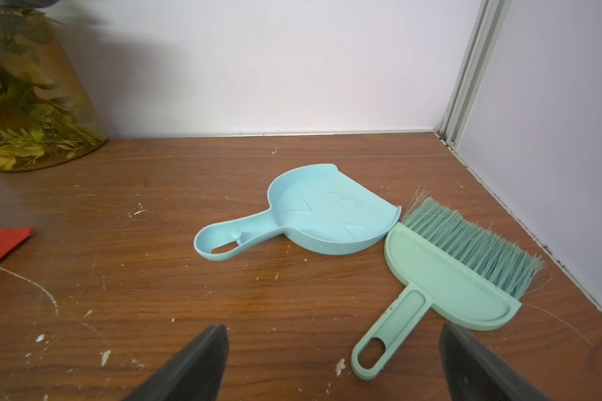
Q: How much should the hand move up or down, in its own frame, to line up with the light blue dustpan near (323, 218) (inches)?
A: down 1.6
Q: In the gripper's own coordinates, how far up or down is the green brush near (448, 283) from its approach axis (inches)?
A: down 2.3
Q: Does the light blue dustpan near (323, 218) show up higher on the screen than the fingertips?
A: yes
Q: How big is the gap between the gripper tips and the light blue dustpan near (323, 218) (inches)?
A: 6.8
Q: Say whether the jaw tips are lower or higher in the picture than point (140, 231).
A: lower
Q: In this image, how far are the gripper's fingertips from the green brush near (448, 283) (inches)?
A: 6.1
